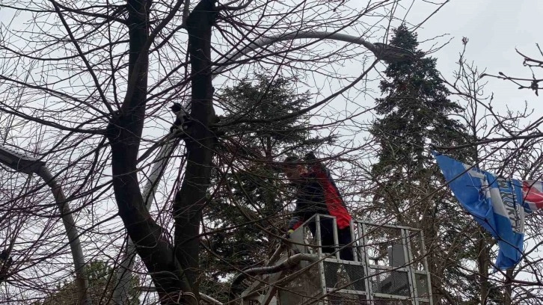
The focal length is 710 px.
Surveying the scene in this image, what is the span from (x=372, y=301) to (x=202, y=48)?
10.2 ft

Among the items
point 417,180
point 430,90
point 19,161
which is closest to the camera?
point 19,161

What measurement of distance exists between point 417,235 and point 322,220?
8.03 ft

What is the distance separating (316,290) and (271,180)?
1.25m

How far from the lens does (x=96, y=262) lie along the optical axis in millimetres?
6527

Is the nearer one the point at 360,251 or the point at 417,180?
the point at 360,251

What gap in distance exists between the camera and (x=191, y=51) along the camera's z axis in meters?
6.86

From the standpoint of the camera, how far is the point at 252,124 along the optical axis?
7285 mm

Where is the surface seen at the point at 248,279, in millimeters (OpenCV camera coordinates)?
(-287, 1597, 8945)

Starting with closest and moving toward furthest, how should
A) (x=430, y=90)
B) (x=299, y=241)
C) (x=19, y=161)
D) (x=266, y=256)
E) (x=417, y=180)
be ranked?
(x=19, y=161), (x=299, y=241), (x=266, y=256), (x=417, y=180), (x=430, y=90)

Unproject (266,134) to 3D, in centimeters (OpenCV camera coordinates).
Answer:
(-5, -19, 730)

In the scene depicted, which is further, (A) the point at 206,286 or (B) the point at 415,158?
(B) the point at 415,158

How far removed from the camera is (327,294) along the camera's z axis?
6.59m

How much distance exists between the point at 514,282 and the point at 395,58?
2484mm

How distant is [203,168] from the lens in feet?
21.6

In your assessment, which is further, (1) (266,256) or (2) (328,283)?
(1) (266,256)

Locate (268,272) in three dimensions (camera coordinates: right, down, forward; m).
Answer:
(-0.04, 1.33, 7.86)

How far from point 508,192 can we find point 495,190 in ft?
0.85

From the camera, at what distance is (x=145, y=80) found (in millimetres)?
6523

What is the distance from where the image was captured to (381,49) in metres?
6.58

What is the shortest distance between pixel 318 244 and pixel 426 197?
1.53 meters

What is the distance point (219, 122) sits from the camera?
6969mm

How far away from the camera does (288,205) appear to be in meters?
8.03
